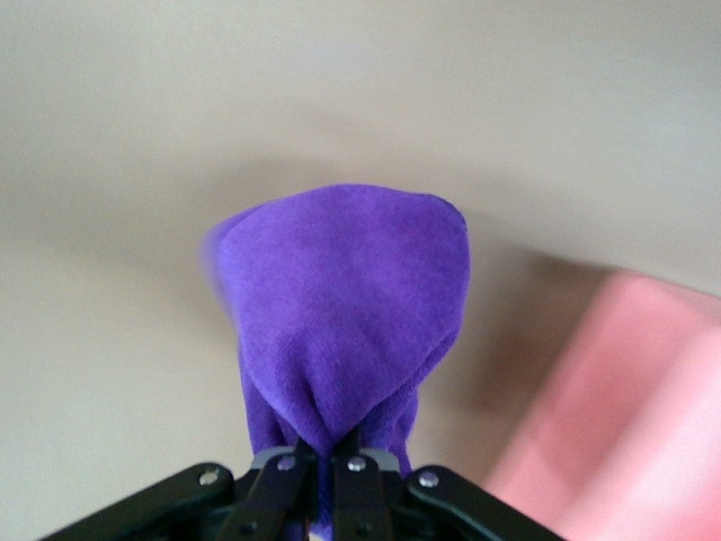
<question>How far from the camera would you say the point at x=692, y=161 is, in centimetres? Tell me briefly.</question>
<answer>In this image, the depth of the point at x=692, y=161 is roughly 27.6 cm.</answer>
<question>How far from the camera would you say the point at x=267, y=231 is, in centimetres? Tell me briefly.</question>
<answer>In this image, the depth of the point at x=267, y=231 is roughly 20.0 cm.</answer>
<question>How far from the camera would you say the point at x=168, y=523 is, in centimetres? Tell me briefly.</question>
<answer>In this image, the depth of the point at x=168, y=523 is roughly 9.6 cm.</answer>
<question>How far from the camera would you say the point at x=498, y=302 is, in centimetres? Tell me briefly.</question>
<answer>In this image, the depth of the point at x=498, y=302 is roughly 31.7 cm.</answer>
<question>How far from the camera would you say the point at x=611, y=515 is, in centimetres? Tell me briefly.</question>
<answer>In this image, the depth of the point at x=611, y=515 is roughly 25.4 cm.</answer>
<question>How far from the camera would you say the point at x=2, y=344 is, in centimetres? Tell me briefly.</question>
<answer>In this image, the depth of the point at x=2, y=344 is roughly 33.2 cm.</answer>
